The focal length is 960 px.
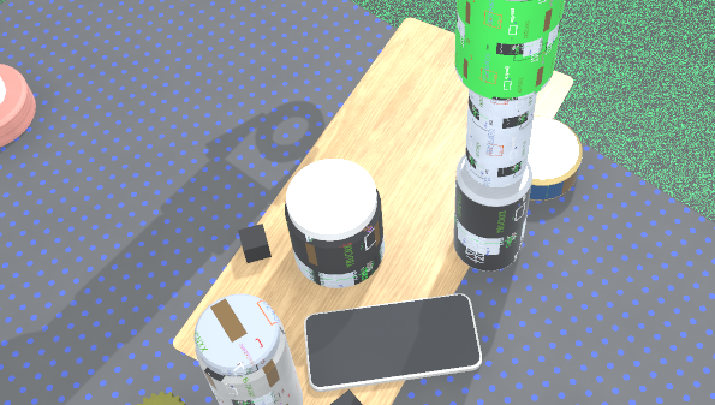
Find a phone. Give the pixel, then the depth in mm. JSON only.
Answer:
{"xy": [391, 343], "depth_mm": 867}

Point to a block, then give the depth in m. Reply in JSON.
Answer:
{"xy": [255, 243], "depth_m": 0.915}

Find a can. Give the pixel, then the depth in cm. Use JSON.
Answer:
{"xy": [510, 9], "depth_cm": 61.3}

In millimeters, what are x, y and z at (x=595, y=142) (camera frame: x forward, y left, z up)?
(1805, -452, 114)

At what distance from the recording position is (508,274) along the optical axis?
2.977 feet

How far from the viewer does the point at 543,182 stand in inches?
36.29

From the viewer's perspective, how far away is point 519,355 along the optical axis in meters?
0.862

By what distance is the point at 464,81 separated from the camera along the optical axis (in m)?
0.698

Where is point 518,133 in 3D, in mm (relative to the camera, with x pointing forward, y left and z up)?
(752, -127, 54)

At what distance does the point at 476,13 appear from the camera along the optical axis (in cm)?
63.1

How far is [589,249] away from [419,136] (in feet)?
0.698

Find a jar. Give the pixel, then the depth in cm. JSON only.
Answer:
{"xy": [335, 222], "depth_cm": 83.3}

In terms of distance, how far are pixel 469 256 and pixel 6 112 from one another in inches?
19.82

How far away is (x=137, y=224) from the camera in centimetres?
96.6

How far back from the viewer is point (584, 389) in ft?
2.756

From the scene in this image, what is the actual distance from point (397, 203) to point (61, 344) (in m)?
0.343

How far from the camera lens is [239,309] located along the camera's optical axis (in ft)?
2.417

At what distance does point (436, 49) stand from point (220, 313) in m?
0.460
